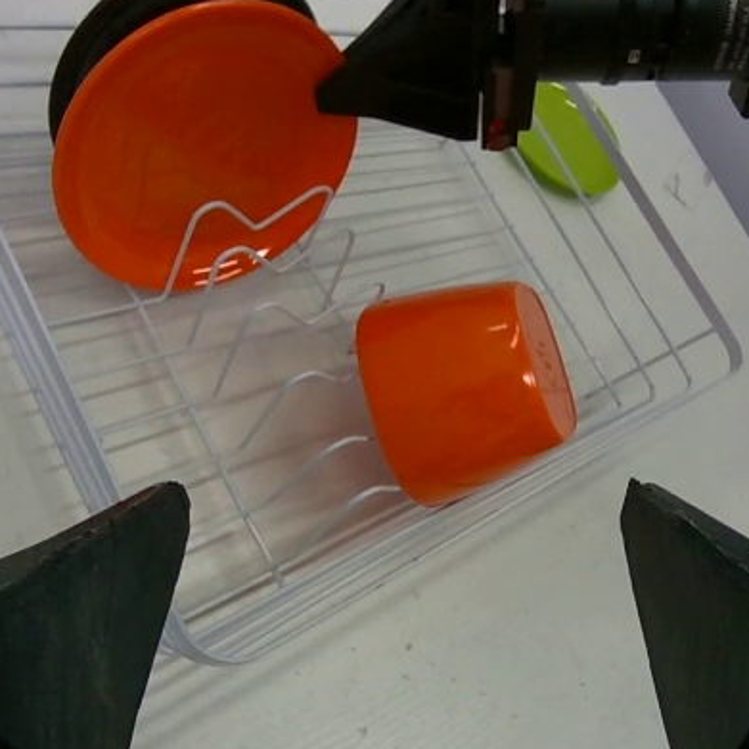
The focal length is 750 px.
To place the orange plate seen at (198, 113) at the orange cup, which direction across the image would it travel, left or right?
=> Right
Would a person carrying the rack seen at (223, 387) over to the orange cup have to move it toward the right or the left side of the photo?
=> Right
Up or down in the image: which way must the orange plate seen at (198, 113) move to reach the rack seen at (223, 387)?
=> Down
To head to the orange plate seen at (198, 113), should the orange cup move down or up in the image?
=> Up
